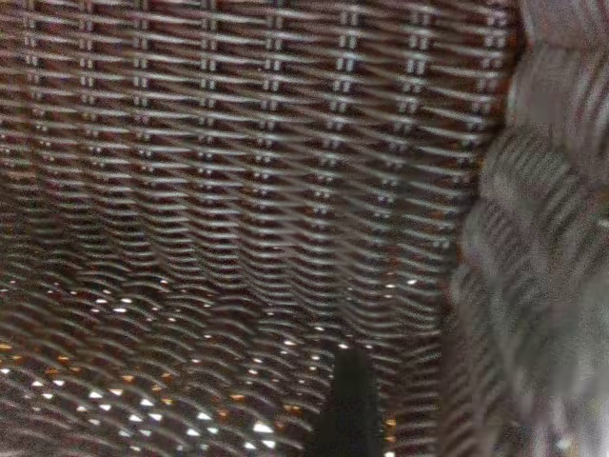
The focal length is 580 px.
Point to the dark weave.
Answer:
(238, 190)

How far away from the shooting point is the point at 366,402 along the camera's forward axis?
0.326 feet

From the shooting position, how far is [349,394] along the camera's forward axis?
101 millimetres
